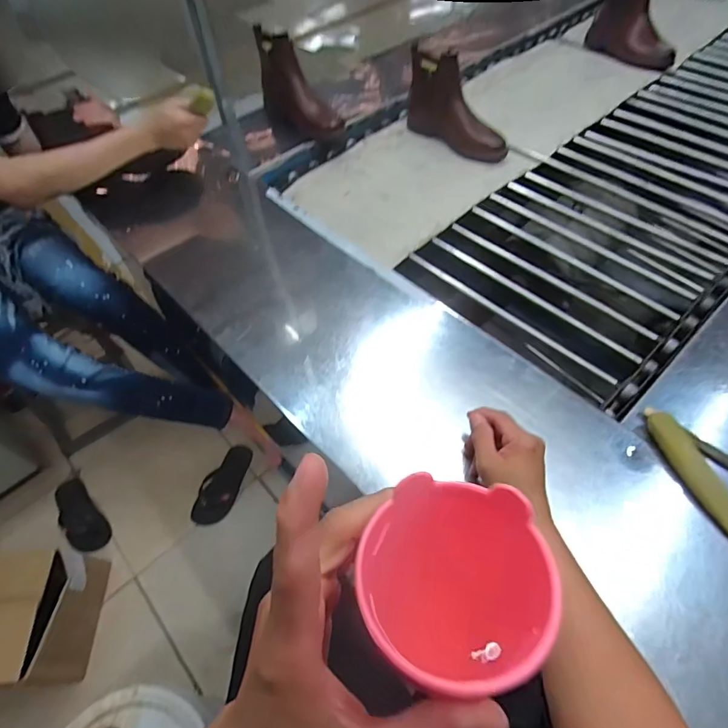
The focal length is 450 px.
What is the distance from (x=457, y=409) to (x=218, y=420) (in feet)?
2.13

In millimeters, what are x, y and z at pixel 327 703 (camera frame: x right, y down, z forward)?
(-15, 142, 188)

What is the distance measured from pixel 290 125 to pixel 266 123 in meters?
0.18

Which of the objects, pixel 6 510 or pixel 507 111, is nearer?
pixel 507 111

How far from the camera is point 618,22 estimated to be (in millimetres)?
1156

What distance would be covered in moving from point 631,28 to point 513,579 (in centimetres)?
150.2

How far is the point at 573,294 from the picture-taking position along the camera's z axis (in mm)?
762

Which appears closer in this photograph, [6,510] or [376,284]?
[376,284]

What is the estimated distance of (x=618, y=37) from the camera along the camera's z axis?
1.18m

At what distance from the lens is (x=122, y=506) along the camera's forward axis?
4.173 ft

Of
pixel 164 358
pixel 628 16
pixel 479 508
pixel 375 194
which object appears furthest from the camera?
pixel 628 16

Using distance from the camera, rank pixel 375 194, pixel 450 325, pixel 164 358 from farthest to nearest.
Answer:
1. pixel 164 358
2. pixel 375 194
3. pixel 450 325

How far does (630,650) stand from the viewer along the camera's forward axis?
35.4 cm

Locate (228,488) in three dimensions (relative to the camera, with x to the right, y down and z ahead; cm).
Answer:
(-39.7, 36.4, 130.8)

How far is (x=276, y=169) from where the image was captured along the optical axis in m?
1.00

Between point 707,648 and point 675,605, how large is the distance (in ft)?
0.13

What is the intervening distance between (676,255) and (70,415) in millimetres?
1631

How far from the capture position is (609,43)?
1.20 m

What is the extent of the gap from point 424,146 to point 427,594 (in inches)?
40.65

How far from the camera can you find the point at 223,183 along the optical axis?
1033 millimetres

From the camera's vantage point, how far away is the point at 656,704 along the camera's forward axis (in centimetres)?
31.6

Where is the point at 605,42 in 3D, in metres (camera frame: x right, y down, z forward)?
(0.650, -0.865, 1.203)

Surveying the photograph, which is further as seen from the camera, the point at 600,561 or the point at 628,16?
the point at 628,16
